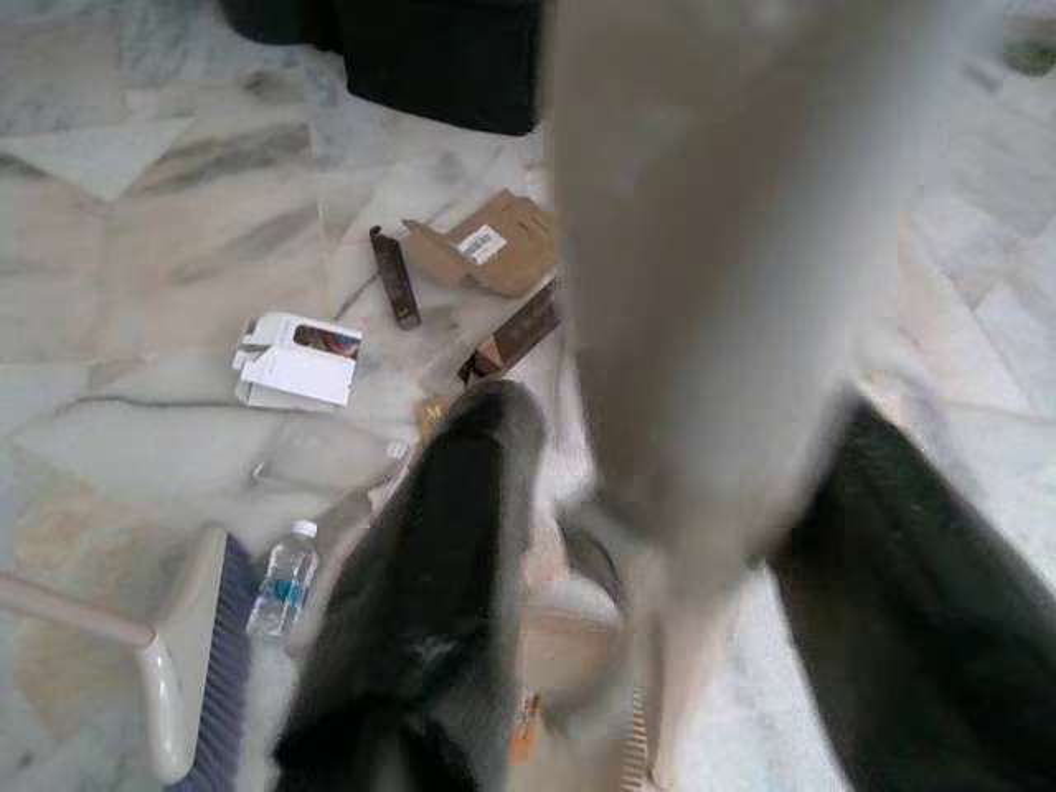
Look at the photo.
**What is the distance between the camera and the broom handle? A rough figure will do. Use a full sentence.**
The photo places the broom handle at a depth of 0.45 meters.

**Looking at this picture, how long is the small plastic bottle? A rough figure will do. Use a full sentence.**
The estimate for the length of the small plastic bottle is 0.13 meters.

